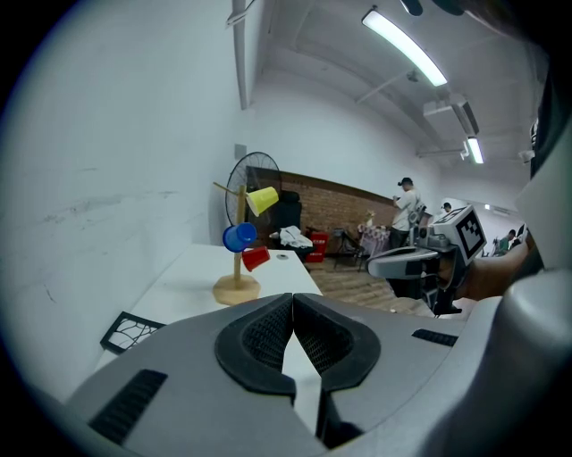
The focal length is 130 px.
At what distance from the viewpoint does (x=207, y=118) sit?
594 mm

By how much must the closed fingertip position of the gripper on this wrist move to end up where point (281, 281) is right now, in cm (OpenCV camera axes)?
(-4.0, 16.2, 40.8)

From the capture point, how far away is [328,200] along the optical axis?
2401 mm

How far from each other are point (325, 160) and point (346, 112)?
1.10 m

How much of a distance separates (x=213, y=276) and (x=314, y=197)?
6.934ft

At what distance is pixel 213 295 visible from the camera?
0.37m

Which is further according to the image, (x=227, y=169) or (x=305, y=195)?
(x=305, y=195)

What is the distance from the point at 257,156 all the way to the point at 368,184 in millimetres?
2273

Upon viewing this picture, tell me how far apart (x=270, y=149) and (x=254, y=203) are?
1.79 metres

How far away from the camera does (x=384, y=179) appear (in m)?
2.49

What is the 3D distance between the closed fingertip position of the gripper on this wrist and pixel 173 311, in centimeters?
39.9

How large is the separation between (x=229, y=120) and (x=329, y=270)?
245.5 centimetres

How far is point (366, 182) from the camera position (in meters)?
2.38

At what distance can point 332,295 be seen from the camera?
1561mm

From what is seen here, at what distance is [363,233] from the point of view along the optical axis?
2.77m

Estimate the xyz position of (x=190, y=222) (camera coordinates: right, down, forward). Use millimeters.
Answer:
(-541, -29, 644)

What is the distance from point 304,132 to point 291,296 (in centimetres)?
231.8

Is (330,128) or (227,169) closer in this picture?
(227,169)

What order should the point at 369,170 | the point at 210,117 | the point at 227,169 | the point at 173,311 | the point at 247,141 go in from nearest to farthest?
the point at 173,311 → the point at 210,117 → the point at 227,169 → the point at 247,141 → the point at 369,170

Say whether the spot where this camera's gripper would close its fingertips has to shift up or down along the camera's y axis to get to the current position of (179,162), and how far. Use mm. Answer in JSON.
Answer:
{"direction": "up", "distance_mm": 333}

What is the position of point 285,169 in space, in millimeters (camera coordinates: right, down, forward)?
(-65, -876, 1916)

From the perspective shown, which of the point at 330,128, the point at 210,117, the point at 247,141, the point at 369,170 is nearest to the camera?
the point at 210,117

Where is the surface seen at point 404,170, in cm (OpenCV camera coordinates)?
(281.4, -140.8, 259.9)

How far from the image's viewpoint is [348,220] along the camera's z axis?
2.63m

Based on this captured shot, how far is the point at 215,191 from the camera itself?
41.35 inches

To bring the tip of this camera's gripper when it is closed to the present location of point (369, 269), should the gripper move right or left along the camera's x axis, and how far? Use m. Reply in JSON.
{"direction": "right", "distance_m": 0.100}

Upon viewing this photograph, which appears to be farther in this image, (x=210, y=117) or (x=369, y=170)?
(x=369, y=170)
